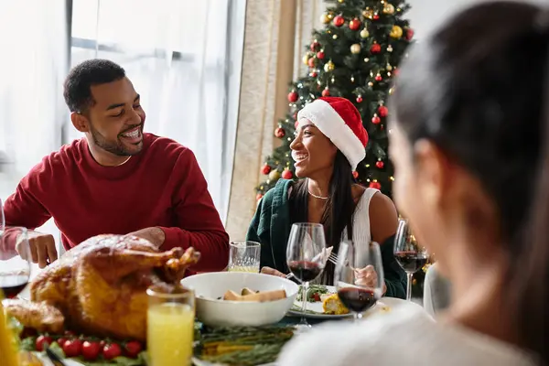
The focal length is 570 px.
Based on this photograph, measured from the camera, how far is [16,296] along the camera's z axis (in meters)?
1.25

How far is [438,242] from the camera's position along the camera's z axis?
2.03ft

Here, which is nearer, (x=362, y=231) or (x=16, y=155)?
(x=362, y=231)

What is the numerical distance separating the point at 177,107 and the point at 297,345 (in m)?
3.35

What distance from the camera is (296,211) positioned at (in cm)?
219

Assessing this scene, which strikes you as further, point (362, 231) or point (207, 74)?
point (207, 74)

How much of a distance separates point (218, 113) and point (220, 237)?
85.6 inches

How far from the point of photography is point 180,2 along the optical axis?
3803mm

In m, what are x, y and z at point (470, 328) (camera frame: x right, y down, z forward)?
(0.19, 0.14, 0.56)

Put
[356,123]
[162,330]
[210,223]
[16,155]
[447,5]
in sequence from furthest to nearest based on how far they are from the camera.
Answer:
[447,5] → [16,155] → [356,123] → [210,223] → [162,330]

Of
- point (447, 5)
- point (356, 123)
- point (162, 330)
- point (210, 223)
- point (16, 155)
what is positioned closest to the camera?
point (162, 330)

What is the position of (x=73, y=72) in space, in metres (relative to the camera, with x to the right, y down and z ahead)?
(-0.72, -0.40, 2.06)

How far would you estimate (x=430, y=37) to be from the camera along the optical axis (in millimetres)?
578

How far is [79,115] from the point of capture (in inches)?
82.2

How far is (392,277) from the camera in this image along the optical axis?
1.79 metres

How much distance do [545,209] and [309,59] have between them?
3199 mm

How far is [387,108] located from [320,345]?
2880 mm

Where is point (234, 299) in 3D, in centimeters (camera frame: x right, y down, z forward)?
(-8, 24, 119)

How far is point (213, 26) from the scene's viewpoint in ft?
13.1

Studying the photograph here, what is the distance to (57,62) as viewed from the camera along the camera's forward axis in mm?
3346

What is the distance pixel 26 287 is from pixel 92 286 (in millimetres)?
363

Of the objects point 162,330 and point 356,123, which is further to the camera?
point 356,123

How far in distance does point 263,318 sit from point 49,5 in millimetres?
2818
